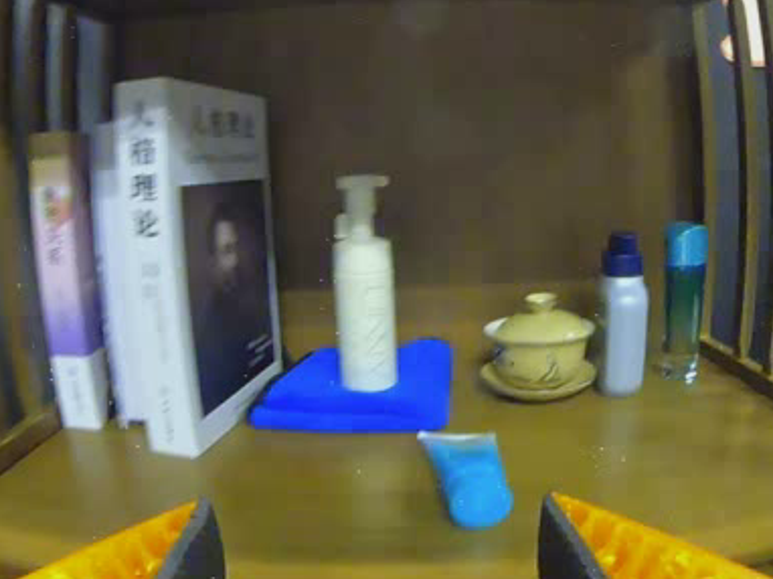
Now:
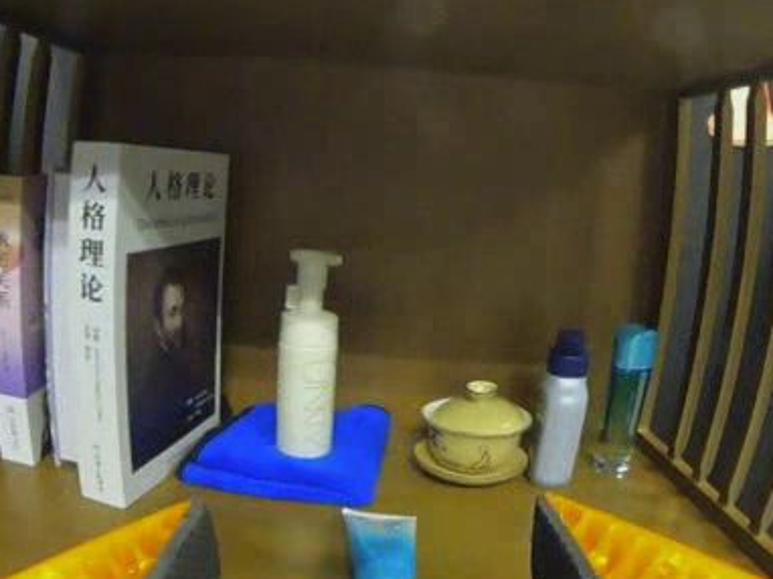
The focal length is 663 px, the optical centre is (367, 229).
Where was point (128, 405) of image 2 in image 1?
[192, 344]
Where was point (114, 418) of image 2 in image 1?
[180, 357]
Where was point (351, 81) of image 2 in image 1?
[370, 22]
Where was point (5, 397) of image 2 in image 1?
[65, 359]
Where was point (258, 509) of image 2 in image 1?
[330, 444]
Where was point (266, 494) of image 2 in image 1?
[338, 429]
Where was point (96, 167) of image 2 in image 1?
[141, 102]
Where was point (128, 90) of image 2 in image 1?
[156, 53]
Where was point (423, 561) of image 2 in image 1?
[511, 472]
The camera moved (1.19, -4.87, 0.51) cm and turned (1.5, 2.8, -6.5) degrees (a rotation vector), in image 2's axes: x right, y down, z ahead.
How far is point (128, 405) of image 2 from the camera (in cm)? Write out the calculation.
In image 1: (192, 344)
Lens distortion: too large to triangulate
Estimated depth: about 38.2 cm
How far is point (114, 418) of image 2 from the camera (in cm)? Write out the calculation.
In image 1: (180, 357)
Lens distortion: too large to triangulate
Estimated depth: about 36.6 cm
